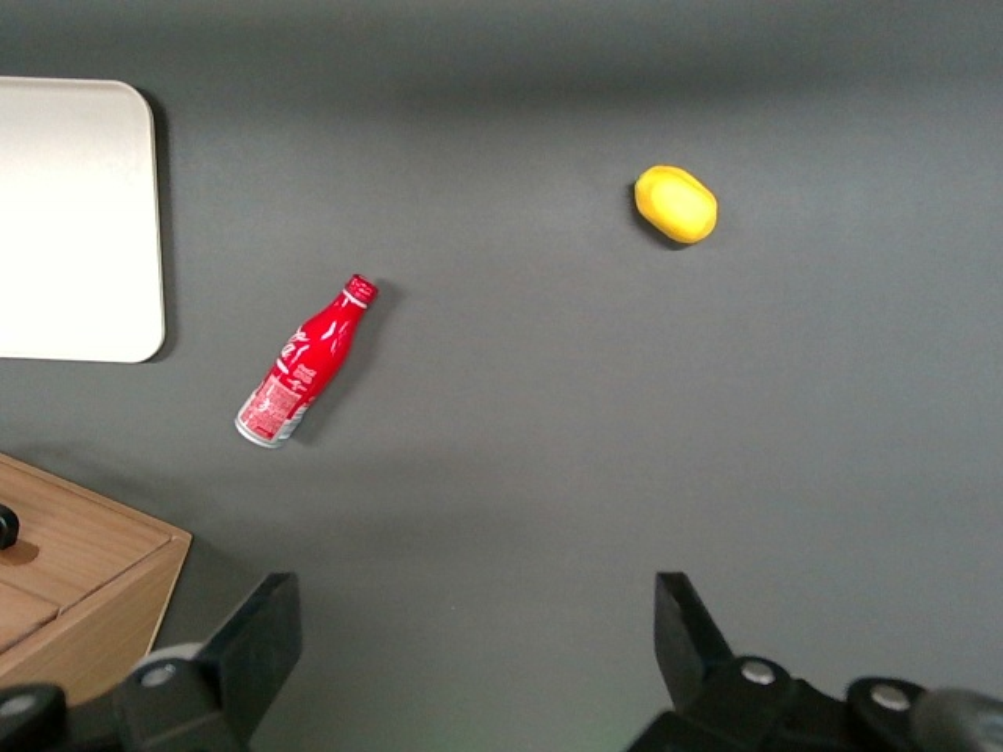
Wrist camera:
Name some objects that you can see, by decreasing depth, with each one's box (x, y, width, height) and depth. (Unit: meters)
- white tray: [0, 77, 165, 285]; 0.600 m
- red bottle: [235, 274, 143, 174]; 0.559 m
- yellow lemon: [635, 166, 83, 78]; 0.530 m
- wooden box: [0, 454, 191, 249]; 0.508 m

